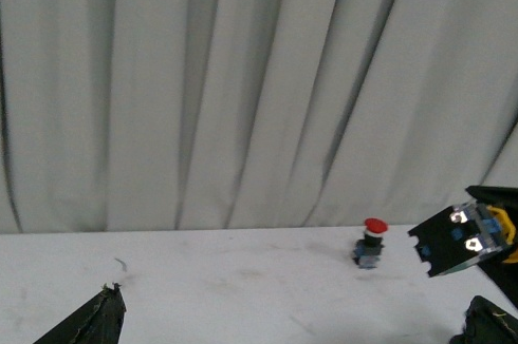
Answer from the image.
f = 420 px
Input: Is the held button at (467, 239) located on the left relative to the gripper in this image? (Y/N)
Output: N
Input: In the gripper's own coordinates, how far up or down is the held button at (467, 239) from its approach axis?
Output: down by 6.5 cm
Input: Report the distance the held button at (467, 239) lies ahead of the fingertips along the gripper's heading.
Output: 11.6 cm
